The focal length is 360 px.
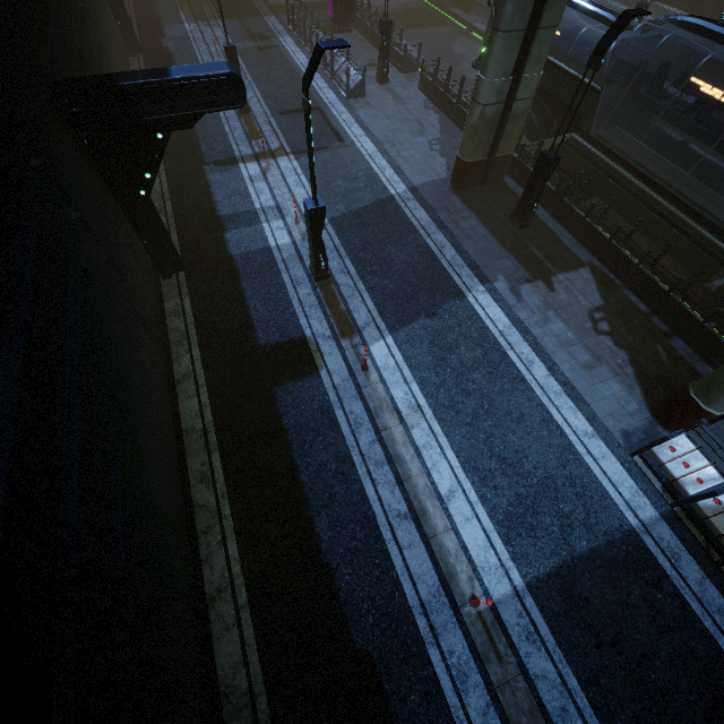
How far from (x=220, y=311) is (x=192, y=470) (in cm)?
457

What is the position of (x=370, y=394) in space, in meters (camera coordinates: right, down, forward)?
(0.21, 0.82, 9.17)

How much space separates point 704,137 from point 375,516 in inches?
525

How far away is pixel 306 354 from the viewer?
978cm

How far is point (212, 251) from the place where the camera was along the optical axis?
465 inches

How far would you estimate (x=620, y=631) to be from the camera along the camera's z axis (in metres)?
6.72

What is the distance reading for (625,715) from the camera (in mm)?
6102

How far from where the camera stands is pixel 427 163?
15055 mm

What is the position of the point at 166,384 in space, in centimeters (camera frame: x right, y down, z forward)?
(-486, 55, 902)

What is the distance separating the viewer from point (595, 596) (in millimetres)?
7004

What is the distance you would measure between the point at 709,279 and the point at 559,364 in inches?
220

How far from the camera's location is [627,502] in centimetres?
797

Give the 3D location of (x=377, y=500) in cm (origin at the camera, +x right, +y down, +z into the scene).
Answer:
(33, 300, 782)

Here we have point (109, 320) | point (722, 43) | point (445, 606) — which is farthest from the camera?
point (722, 43)

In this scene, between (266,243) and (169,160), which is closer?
(266,243)

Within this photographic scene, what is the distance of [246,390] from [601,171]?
45.7 feet

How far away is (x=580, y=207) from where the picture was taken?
49.3ft

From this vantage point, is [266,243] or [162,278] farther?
[266,243]

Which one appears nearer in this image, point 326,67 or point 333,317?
point 333,317

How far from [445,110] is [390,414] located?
16120 mm

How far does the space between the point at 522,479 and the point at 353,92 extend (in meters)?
19.0

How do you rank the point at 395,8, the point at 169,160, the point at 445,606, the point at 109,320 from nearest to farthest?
the point at 109,320 → the point at 445,606 → the point at 169,160 → the point at 395,8

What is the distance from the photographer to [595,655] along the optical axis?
6.52m
